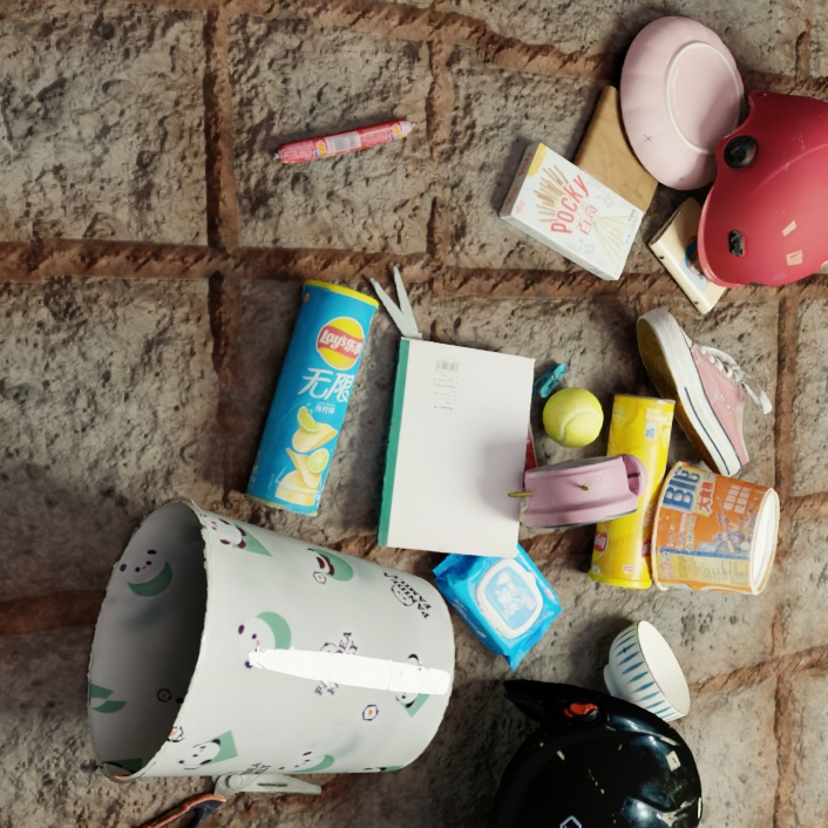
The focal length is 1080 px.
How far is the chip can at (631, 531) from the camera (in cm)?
121.2
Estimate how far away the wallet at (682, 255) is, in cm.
126.0
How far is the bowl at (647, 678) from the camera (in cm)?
123.4
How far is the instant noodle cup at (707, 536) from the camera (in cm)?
121.8
